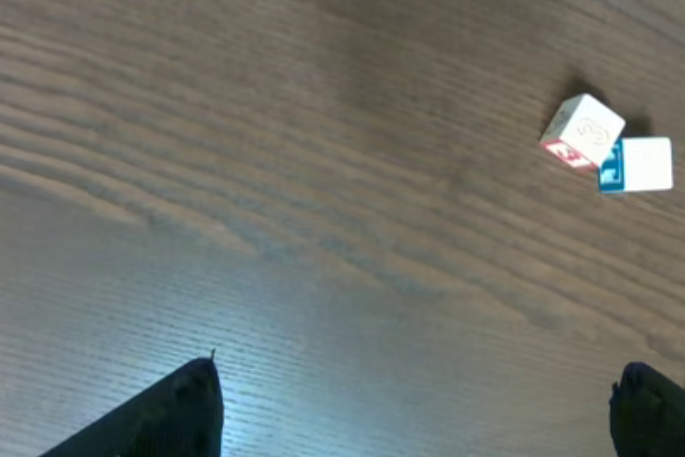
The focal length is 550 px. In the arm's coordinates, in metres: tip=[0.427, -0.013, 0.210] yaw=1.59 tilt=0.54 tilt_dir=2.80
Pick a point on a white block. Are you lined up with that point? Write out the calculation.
White block: pixel (587, 126)
Where the gripper would land: (334, 272)
Offset right in the picture ≈ 0.136 m
Offset up in the picture ≈ 0.081 m
Picture right, in the arm's axes = (cos(yaw), sin(yaw)) = (cos(1.59), sin(1.59)) = (-0.019, 1.000)
Picture up, in the arm's axes = (-sin(yaw), cos(yaw)) = (-1.000, -0.019)
Move = offset right * picture right + offset up * picture up = 0.136 * (-0.019, 1.000) + 0.081 * (-1.000, -0.019) = (-0.084, 0.134) m
Target = tip + move = (0.427, -0.013) + (-0.084, 0.134) = (0.343, 0.121) m
Length of the move = sqrt((-0.084)^2 + 0.134^2) = 0.158 m
Lined up (within 0.02 m)? 0.158 >= 0.02, so no
